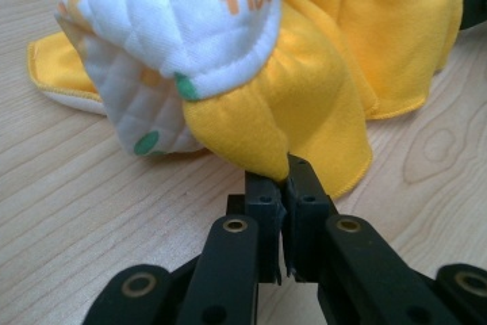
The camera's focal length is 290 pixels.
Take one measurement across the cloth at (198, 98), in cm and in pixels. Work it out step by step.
Real span ≈ 18.0 cm
Endpoints: (54, 98), (425, 98)
Span in pixels = 425 - 54 = 371 px
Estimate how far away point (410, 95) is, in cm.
14.5
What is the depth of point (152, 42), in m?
0.067
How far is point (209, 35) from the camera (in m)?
0.066
